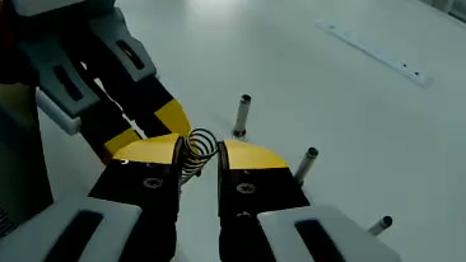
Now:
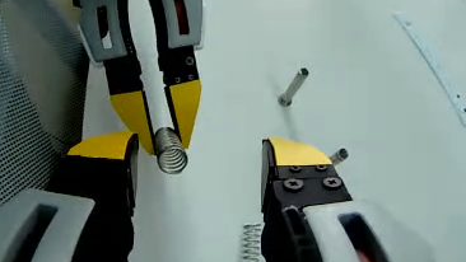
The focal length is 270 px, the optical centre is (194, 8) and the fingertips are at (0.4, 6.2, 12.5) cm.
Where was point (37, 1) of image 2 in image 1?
out of view
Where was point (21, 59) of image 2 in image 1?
out of view
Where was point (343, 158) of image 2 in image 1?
[313, 156]
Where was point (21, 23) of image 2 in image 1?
out of view
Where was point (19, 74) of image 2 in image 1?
out of view
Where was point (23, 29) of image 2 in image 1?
out of view
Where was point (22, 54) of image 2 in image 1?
out of view
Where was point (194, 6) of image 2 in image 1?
[138, 47]
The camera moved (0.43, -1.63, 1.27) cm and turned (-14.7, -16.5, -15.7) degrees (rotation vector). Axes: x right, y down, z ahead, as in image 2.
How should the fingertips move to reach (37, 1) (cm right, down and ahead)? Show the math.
Same point in image 1: out of view, so can't triangulate
Estimated depth ≈ 26.9 cm
Right of the camera ≈ -17.7 cm
Down from the camera ≈ -0.8 cm
Offset = (right, down, depth) - fingertips = (-17.7, -0.8, 26.9) - (0.4, 6.2, 12.5) = (-18.1, -7.0, 14.4) cm
Between the fingers? no
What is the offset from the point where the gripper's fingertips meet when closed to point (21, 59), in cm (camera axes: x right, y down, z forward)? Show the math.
Same point in image 1: out of view, so can't triangulate
Estimated depth ≈ 25.2 cm
Right of the camera ≈ -19.3 cm
Down from the camera ≈ 5.6 cm
Offset = (right, down, depth) - fingertips = (-19.3, 5.6, 25.2) - (0.4, 6.2, 12.5) = (-19.7, -0.6, 12.7) cm
Between the fingers? no
